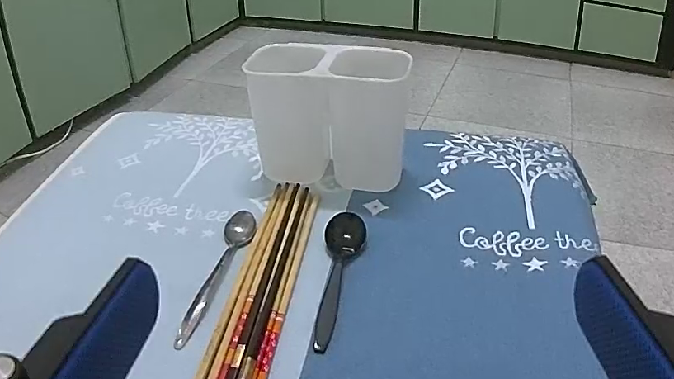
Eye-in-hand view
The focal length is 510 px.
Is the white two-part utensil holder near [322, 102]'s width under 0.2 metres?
yes
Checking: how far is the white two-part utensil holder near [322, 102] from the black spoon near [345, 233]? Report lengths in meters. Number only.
0.12
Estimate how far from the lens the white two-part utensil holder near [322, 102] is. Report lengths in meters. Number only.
0.45
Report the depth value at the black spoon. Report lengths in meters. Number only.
0.41
